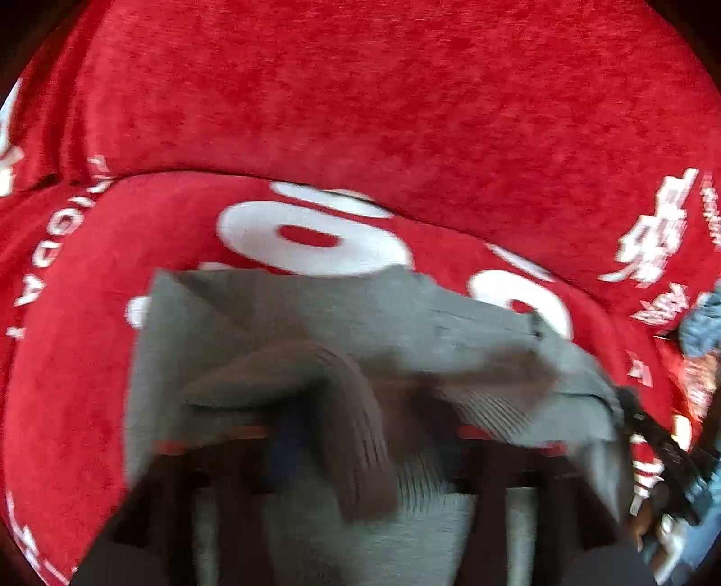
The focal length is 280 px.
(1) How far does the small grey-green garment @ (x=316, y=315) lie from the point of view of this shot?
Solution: 14.6 cm
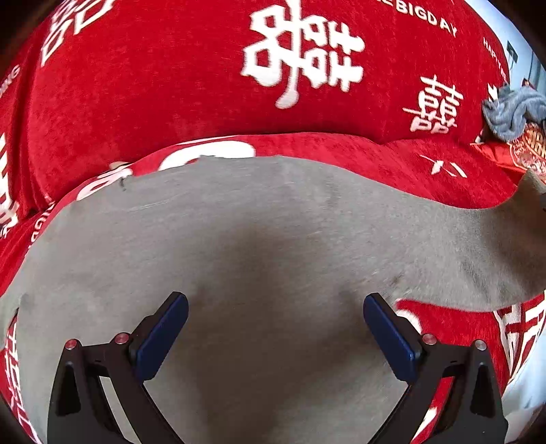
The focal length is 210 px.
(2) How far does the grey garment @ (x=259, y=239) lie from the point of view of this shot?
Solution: 17.0 cm
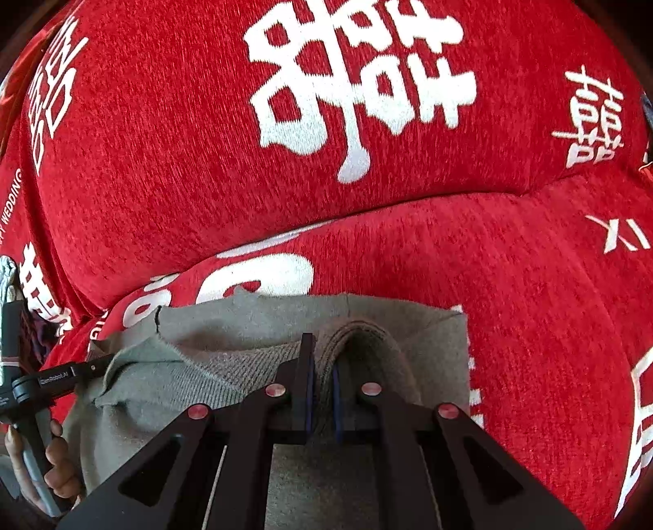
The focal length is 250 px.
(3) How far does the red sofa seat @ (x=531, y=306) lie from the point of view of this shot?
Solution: 13.0 cm
